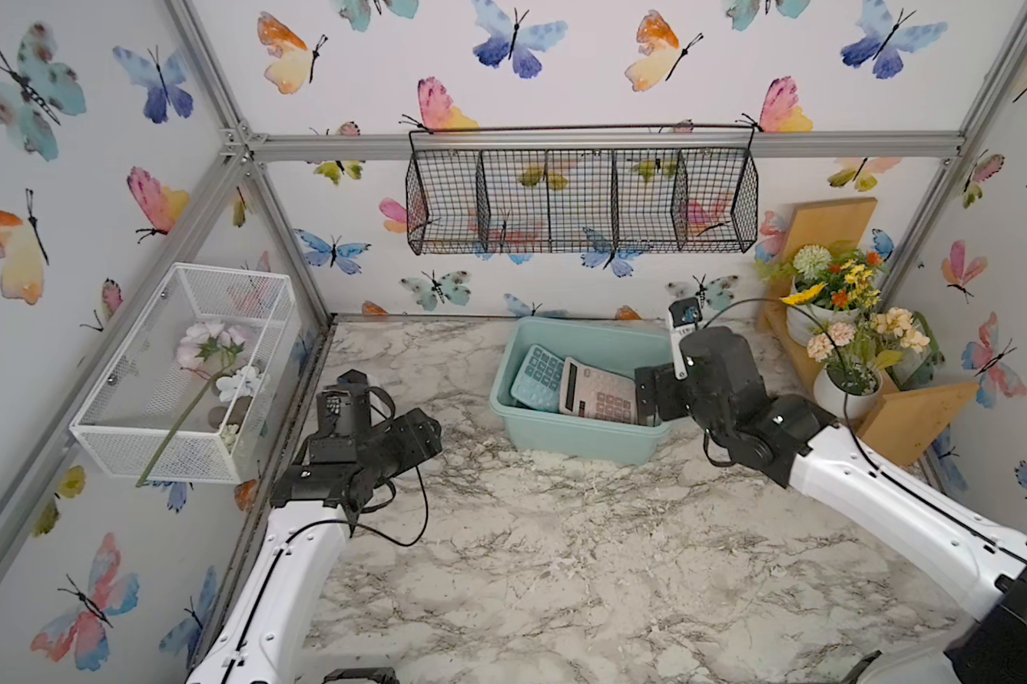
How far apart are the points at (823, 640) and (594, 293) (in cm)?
73.7
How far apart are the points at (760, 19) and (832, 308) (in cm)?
46.4
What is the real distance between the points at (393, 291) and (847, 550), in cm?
97.7
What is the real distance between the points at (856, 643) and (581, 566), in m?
0.408
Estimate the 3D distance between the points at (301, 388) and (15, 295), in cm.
58.5
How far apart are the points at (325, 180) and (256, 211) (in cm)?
13.4
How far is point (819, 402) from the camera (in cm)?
98.3
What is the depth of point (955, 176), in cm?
98.5
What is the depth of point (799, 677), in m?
0.801
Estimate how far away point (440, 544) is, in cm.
92.2
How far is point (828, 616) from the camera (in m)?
0.851
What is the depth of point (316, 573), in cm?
50.4
